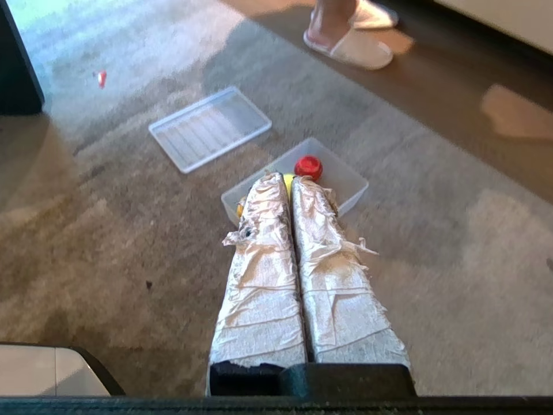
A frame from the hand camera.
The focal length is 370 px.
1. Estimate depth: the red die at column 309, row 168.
84.5cm
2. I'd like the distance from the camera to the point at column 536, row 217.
88.0cm
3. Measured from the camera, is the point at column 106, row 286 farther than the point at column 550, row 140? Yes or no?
no
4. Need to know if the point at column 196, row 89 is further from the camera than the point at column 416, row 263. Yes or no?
yes
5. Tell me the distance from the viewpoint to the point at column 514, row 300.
76.4cm
